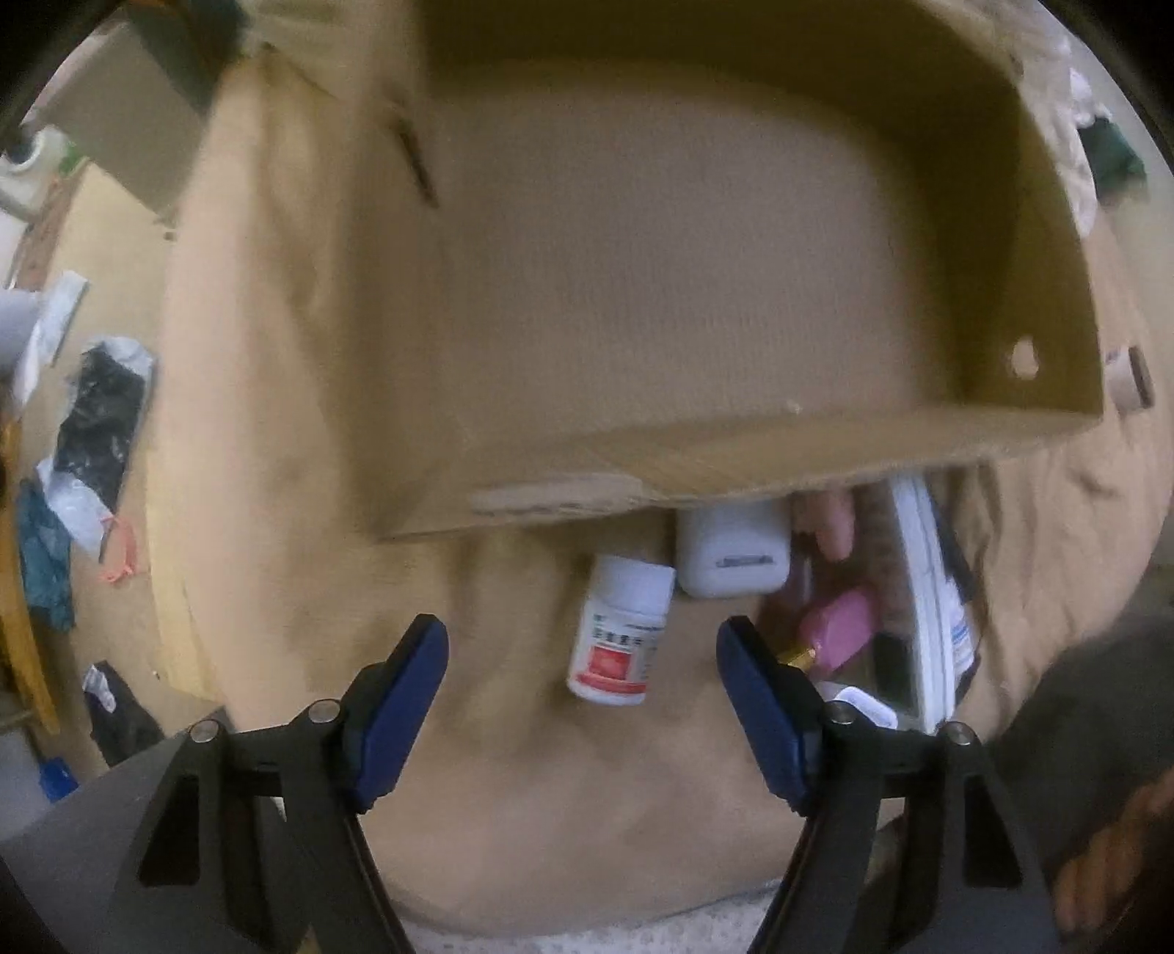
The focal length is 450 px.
Toward the cardboard box at (x=662, y=253), the white charger block at (x=731, y=548) must move in the image in this vertical direction: up.
Vertical direction in the photo, the cardboard box at (x=662, y=253) to the small white pill bottle at (x=625, y=610): down.
